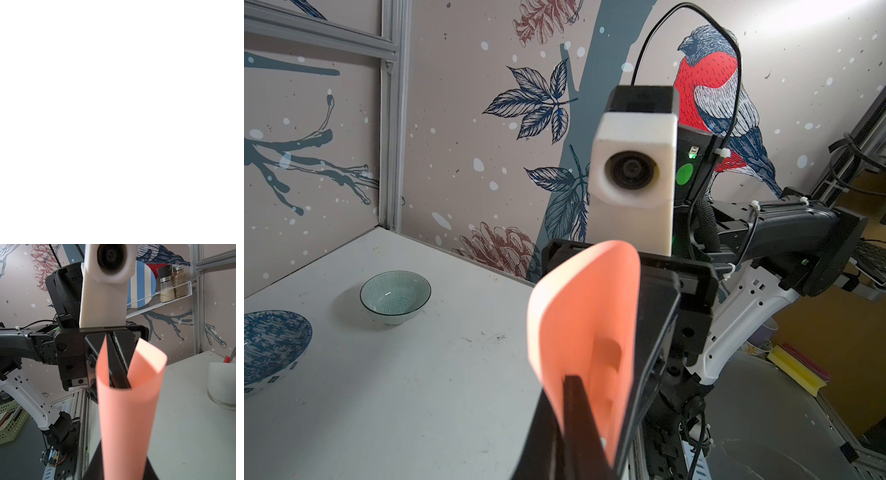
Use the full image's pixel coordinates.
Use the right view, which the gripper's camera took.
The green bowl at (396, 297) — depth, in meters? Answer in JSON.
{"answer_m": 0.546}
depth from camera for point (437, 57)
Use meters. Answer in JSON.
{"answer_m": 0.612}
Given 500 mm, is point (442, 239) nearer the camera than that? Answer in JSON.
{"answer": false}
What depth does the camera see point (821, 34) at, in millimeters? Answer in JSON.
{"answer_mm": 508}
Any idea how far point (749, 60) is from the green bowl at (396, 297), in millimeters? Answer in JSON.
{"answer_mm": 848}
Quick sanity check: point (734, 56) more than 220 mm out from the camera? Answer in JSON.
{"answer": true}
